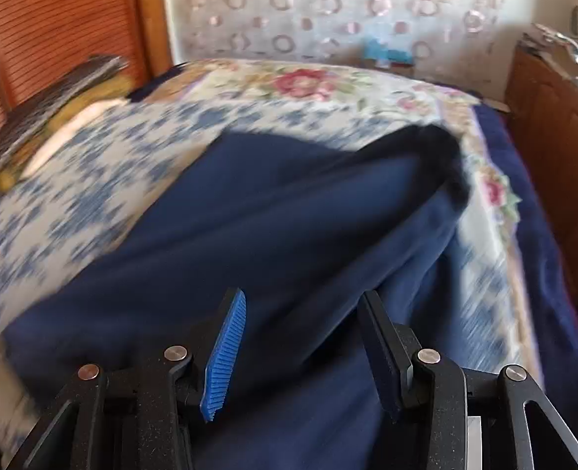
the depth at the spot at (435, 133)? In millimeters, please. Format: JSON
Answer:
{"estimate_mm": 209}
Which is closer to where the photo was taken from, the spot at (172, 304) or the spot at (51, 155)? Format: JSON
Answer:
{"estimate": "spot at (172, 304)"}
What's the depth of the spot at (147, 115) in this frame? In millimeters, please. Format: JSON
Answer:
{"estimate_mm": 399}
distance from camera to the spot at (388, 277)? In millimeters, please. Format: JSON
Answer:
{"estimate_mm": 148}
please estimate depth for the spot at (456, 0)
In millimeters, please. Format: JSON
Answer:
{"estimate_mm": 1214}
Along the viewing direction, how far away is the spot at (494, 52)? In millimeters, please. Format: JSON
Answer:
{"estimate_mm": 1361}
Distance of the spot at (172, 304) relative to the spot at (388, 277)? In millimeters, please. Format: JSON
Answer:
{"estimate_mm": 117}
